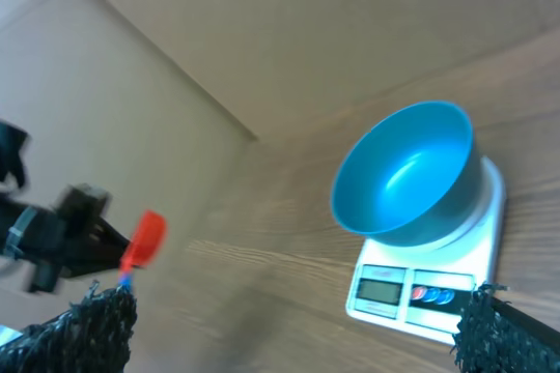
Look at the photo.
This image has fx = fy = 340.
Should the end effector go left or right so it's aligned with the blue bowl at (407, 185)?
right
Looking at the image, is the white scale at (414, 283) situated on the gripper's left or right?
right
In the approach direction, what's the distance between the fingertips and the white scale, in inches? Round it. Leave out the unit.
8
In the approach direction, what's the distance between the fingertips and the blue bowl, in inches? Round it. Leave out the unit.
12
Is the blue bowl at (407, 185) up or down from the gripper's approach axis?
down
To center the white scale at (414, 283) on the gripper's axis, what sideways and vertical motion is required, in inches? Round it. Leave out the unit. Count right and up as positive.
5, -7
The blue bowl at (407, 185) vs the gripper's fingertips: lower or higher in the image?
higher
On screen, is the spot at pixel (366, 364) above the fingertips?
no
